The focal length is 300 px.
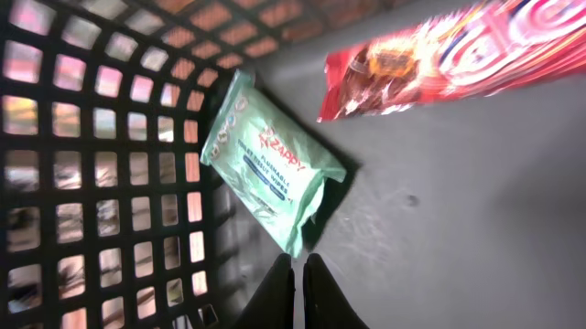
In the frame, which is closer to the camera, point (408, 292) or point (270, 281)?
point (270, 281)

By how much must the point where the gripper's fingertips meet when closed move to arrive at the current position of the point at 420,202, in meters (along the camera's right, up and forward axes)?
(0.073, 0.012, 0.074)

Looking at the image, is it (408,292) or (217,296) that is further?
(217,296)

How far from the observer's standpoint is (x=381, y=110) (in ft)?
0.583

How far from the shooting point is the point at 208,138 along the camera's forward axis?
0.809 ft

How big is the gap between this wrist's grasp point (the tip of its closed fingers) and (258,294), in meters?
0.028

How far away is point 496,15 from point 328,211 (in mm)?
142

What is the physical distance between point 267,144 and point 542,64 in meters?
0.154

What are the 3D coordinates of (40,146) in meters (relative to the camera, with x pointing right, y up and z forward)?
(-0.150, 0.011, 0.173)

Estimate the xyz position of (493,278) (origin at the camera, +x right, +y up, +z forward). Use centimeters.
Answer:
(9.9, -5.7, 14.8)

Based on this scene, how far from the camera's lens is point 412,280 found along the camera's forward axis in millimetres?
172

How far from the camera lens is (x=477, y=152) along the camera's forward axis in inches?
5.97

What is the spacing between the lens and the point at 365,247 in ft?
0.624

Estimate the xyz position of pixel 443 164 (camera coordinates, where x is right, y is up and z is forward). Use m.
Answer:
(0.081, 0.000, 0.162)

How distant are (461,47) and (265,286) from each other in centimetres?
14.5

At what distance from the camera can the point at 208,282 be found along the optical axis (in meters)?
0.254

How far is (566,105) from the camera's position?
130mm

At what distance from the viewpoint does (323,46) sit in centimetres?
19.9

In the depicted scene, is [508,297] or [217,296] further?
[217,296]

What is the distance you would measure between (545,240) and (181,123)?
246mm

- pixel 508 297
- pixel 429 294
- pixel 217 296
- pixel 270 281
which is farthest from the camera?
pixel 217 296

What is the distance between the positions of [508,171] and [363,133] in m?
0.079

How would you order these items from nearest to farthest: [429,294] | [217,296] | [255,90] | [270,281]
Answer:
[270,281] < [429,294] < [255,90] < [217,296]

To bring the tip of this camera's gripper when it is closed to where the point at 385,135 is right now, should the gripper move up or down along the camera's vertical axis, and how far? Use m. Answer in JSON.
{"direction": "up", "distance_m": 0.051}

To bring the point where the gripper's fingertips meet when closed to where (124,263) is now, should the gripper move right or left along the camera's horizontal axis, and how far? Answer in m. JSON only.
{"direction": "left", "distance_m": 0.118}

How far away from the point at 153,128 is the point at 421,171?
0.631 ft

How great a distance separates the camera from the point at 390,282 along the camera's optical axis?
0.592 ft
